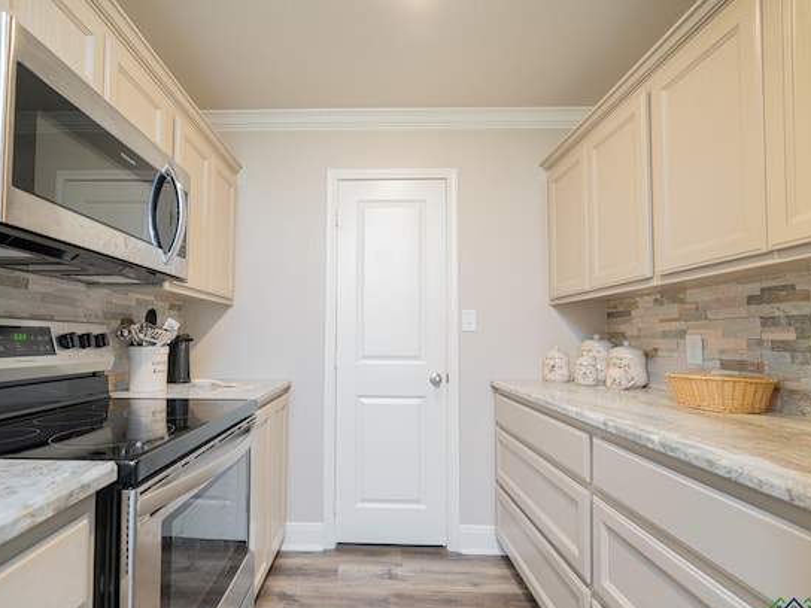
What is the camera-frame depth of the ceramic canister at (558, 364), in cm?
223.8
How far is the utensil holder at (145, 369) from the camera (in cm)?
177.2
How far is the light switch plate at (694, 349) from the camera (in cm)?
170.8
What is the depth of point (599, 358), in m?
2.137
